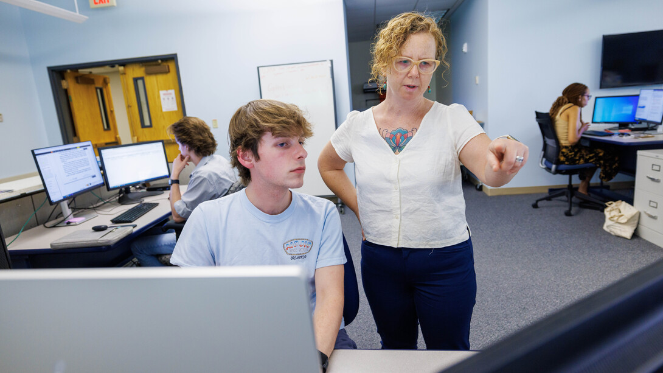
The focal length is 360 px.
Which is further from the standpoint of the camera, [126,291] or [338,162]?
[338,162]

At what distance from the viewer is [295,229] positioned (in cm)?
103

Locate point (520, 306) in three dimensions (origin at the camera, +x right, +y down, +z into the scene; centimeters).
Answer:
(109, 69, 210)

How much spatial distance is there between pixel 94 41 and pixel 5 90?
1169mm

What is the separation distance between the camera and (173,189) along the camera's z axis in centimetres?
226

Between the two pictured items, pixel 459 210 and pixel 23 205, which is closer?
pixel 459 210

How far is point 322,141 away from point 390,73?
10.8 feet

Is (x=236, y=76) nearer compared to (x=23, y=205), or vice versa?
(x=23, y=205)

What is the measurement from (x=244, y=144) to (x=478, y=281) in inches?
78.2

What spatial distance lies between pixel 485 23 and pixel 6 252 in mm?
4697

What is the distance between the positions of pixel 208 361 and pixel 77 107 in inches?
229

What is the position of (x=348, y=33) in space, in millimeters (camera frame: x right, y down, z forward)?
(328, -2898, 6887)

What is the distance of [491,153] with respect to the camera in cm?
83

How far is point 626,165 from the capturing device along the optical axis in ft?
13.3

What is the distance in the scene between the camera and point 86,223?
2080mm

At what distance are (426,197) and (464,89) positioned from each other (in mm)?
4841

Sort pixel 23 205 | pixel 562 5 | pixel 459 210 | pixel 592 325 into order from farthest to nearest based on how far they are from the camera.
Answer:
pixel 562 5
pixel 23 205
pixel 459 210
pixel 592 325

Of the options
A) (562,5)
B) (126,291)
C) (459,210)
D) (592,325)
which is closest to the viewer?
(592,325)

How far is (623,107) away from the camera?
12.5 ft

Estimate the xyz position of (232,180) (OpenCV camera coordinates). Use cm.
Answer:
(-61, -4, 223)

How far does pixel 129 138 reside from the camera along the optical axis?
25.0 feet

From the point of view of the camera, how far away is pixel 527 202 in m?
4.02

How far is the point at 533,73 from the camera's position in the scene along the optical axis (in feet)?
13.7
